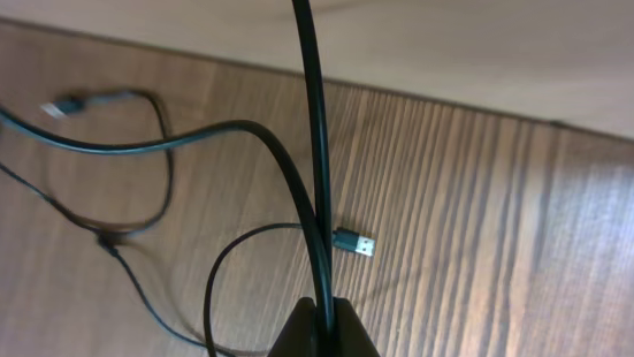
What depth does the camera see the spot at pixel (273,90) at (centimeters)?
Maybe 29.1cm.
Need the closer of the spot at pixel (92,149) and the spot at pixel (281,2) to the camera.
The spot at pixel (281,2).
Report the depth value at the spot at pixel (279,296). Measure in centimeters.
28.5cm.
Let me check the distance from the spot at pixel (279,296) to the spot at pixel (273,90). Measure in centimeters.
Approximately 15.8cm.
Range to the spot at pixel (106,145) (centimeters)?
I'd say 30.7cm.
